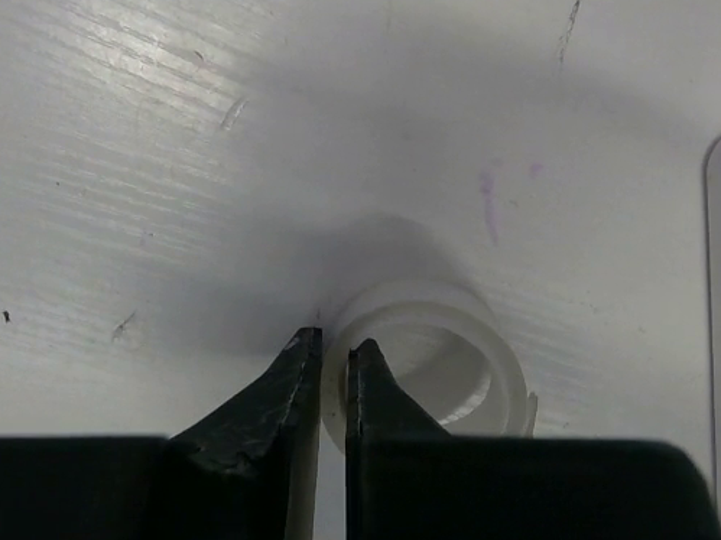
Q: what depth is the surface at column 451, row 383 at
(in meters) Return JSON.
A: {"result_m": 0.158}
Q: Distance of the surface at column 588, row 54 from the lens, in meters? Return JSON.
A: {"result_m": 0.140}
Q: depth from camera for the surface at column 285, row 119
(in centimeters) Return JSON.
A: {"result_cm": 13.6}
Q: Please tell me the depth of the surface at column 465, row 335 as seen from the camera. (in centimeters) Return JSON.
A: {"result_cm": 14.9}
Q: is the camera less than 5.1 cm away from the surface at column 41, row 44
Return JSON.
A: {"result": false}
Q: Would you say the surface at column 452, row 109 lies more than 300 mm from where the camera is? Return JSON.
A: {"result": false}
